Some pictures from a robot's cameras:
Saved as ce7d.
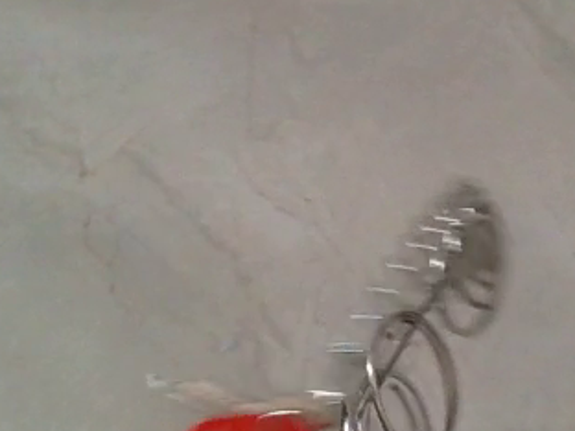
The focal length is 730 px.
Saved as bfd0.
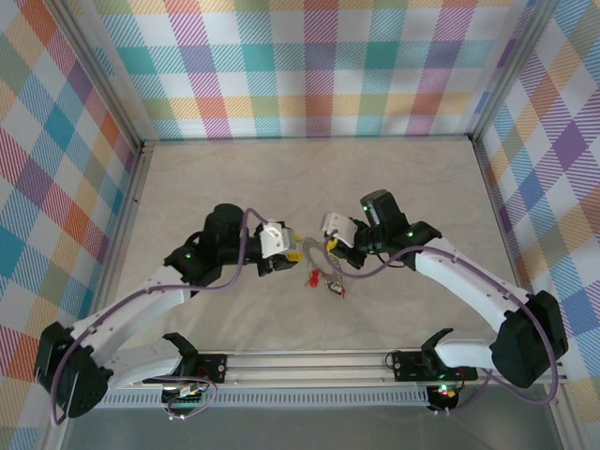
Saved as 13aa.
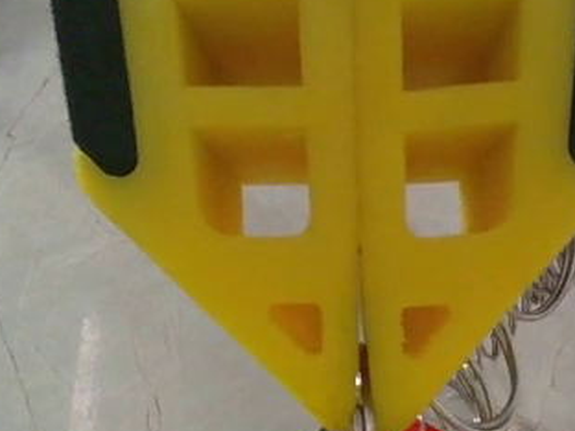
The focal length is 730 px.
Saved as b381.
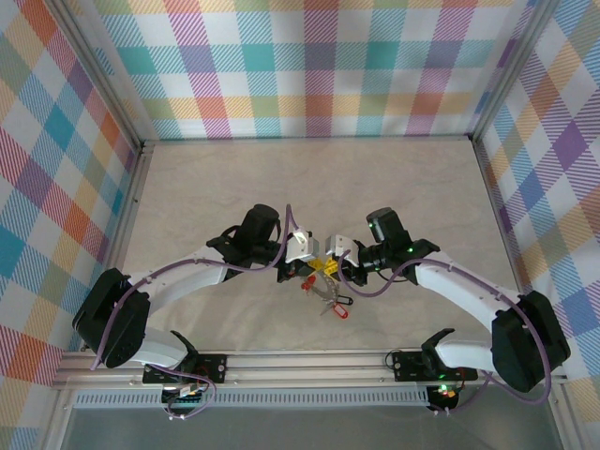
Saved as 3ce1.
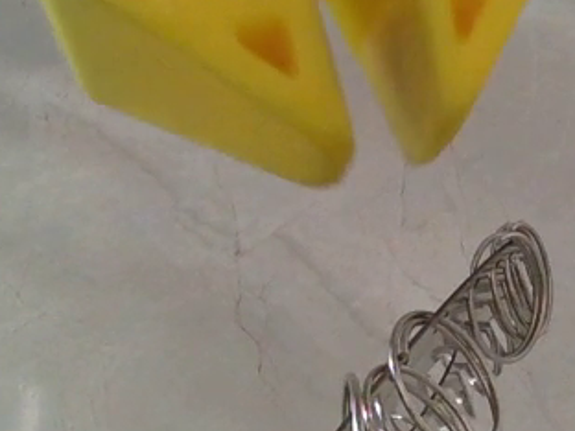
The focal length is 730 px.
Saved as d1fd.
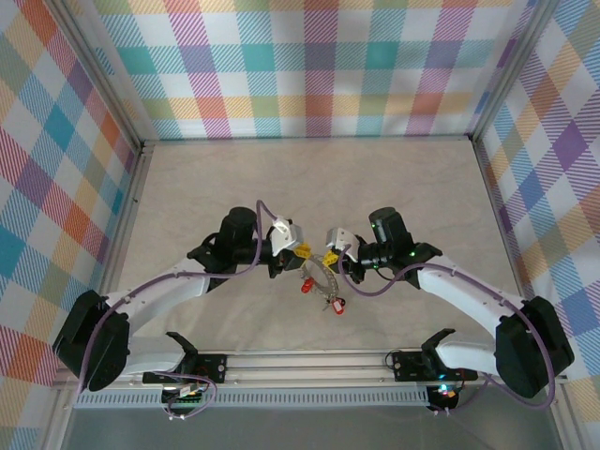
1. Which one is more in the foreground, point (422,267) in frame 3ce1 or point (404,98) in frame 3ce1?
Point (404,98) in frame 3ce1 is in front.
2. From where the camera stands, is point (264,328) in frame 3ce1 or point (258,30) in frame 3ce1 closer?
Point (258,30) in frame 3ce1, I think.
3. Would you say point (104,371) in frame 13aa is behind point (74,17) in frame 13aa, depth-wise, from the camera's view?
Yes
